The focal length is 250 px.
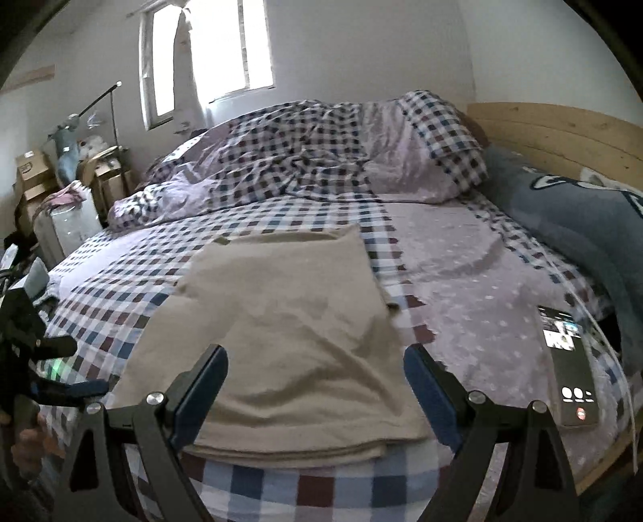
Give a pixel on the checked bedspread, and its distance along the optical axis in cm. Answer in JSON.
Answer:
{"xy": [132, 288], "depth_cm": 34.6}

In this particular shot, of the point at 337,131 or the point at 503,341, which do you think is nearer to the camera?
the point at 503,341

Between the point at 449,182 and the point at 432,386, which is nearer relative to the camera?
the point at 432,386

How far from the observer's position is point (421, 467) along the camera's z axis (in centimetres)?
12.3

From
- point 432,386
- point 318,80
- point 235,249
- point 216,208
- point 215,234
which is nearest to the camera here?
point 432,386

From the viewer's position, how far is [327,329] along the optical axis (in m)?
0.225

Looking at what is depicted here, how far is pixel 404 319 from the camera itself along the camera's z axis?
0.241m

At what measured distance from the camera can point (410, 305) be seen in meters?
0.256

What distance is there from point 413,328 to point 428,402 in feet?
0.527

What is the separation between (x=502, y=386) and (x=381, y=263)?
0.253 meters

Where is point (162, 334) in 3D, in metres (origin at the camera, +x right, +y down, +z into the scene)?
(-0.175, 0.063, 0.235)

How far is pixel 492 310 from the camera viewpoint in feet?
0.730

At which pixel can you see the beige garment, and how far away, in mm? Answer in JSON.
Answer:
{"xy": [289, 333], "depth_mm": 229}

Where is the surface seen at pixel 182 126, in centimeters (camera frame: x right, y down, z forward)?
(-75.0, -85.0, 103.7)

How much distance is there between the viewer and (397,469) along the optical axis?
0.411 feet

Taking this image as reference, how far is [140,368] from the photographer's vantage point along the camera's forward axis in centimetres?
19.7

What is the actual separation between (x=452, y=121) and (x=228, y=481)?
0.897 meters

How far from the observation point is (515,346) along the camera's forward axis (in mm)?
182

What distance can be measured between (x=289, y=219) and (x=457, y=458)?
1.782 ft
